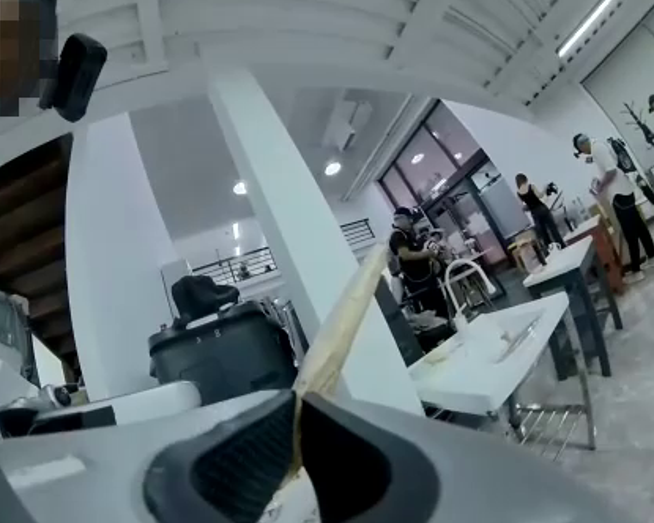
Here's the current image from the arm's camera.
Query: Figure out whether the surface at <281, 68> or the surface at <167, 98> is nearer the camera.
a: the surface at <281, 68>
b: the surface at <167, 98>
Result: b
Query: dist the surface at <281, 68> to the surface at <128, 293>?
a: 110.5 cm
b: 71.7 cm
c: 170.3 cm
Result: c
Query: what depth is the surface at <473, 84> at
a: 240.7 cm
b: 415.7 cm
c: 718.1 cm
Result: a
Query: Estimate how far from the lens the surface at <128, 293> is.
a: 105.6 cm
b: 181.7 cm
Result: a
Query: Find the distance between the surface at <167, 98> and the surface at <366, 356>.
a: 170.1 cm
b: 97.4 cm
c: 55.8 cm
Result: a
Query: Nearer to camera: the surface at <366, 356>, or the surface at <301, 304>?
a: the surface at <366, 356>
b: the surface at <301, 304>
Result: a
